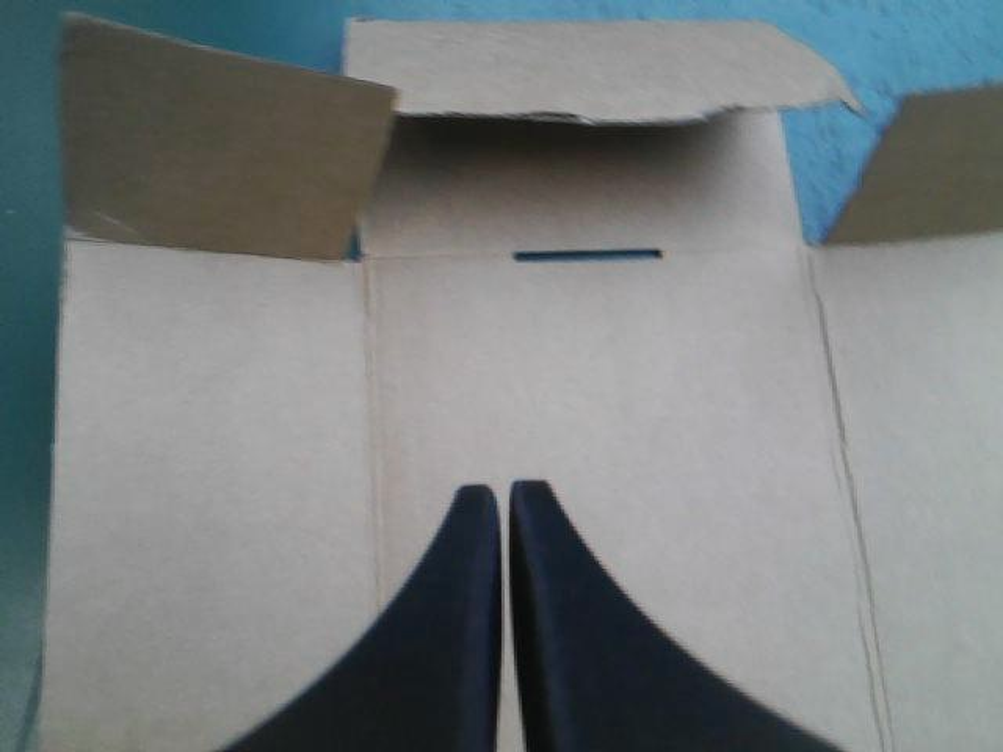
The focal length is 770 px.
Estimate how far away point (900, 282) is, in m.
0.324
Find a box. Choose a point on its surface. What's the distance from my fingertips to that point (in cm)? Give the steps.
Where the fingertips would meet: pixel (505, 540), depth ~ 12.0 cm
Box: pixel (276, 419), depth ~ 28.9 cm
Forward = object depth - fingertip depth = 28.9 - 12.0 = 16.9 cm
Right of the fingertips ~ -8.3 cm
Down from the fingertips ~ -0.1 cm
Straight-line distance = sqrt(forward**2 + right**2 + down**2) = sqrt(16.9**2 + (-8.3)**2 + (-0.1)**2) = 18.8 cm
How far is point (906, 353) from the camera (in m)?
0.317
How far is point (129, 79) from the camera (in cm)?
22.9
